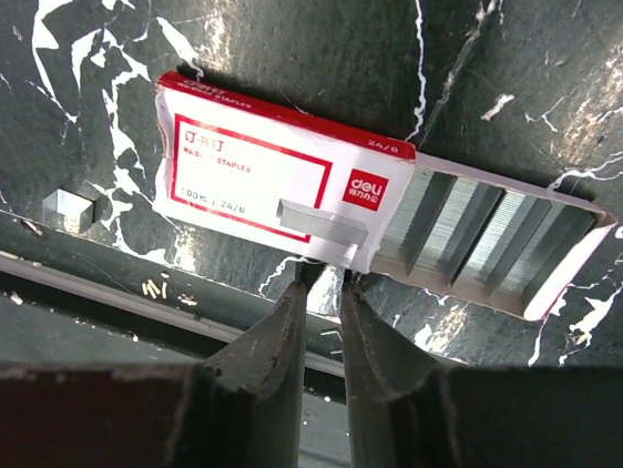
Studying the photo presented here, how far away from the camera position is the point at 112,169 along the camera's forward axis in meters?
0.139

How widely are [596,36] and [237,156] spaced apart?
0.298 feet

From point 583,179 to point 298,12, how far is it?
87 mm

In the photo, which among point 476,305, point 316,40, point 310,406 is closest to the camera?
point 316,40

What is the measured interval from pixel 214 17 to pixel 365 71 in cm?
4.0

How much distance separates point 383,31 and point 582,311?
11.0 cm

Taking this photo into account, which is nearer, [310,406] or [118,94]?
[118,94]

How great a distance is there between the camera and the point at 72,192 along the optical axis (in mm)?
147

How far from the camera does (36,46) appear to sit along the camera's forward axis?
12.1 cm

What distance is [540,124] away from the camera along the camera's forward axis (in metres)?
0.109

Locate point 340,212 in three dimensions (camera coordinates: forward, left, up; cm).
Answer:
(12.1, -0.8, 0.6)

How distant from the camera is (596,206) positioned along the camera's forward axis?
0.114 metres

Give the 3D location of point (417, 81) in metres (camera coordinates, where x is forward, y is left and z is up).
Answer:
(0.108, -0.027, 0.038)

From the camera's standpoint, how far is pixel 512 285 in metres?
0.135

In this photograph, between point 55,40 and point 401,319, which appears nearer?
point 55,40

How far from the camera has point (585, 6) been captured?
93mm

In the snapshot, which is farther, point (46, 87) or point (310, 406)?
point (310, 406)

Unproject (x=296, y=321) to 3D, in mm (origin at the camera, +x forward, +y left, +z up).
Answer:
(109, 4, -22)

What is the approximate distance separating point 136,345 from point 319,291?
3.45 inches

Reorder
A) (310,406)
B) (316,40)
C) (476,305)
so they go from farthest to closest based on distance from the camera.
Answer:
(310,406)
(476,305)
(316,40)

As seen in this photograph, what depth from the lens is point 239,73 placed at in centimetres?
11.5

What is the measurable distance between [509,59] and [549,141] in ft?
0.081

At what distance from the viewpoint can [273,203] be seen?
12.3 cm
